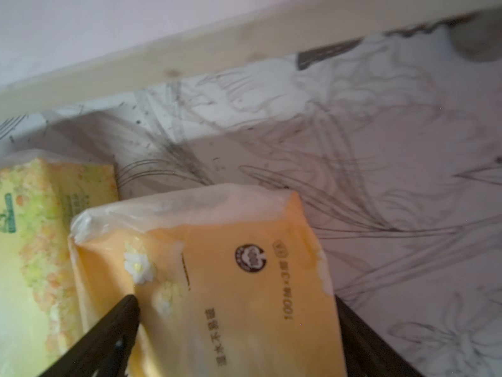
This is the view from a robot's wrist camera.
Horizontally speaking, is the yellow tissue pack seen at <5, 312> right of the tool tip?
No

